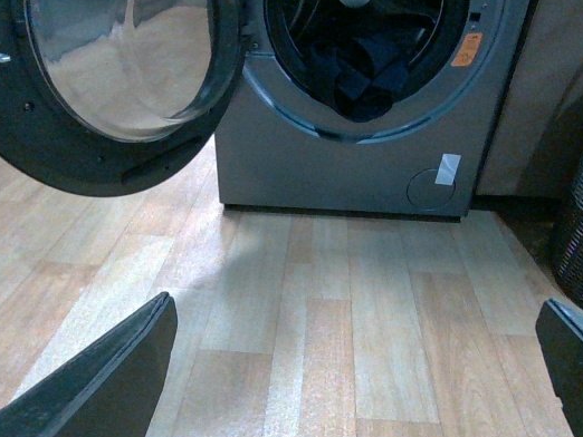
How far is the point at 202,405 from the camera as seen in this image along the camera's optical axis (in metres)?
0.665

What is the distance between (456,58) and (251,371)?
0.705m

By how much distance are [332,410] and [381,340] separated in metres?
0.176

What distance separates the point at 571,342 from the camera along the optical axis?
0.085 m

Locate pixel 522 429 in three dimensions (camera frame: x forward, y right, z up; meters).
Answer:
(0.640, 0.345, -0.317)

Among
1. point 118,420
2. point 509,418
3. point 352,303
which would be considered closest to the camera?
point 118,420

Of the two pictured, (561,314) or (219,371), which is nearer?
(561,314)

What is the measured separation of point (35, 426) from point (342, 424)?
65.3 cm

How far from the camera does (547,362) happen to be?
0.306 feet

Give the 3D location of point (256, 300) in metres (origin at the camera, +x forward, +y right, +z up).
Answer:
(0.862, -0.067, -0.159)

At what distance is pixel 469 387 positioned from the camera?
707 mm

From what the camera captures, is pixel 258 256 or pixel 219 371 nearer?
pixel 219 371

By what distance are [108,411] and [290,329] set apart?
0.749 meters

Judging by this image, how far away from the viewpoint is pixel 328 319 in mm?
830

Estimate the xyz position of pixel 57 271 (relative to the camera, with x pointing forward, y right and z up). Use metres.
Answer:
(0.913, -0.471, -0.107)

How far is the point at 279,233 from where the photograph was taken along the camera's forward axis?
1.053 metres

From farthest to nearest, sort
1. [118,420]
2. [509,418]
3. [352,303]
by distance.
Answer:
[352,303] → [509,418] → [118,420]

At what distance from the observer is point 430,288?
91.7cm

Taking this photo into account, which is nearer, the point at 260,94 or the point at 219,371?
the point at 219,371

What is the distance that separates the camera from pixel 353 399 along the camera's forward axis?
68.2 cm

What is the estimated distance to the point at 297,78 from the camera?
35.84 inches

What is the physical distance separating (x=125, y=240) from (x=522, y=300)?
862mm

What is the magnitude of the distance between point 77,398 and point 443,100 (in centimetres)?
96.8
